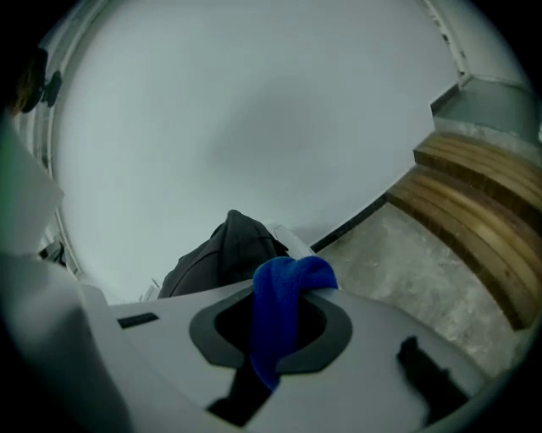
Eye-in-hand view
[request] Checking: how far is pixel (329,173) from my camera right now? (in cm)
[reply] 58.7cm
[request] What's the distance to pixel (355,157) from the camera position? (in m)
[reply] 0.546m
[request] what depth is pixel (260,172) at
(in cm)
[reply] 57.1cm
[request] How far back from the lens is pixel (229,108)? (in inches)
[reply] 16.1in
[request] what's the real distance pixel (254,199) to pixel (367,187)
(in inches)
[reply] 25.3in
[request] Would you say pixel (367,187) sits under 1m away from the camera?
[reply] Yes
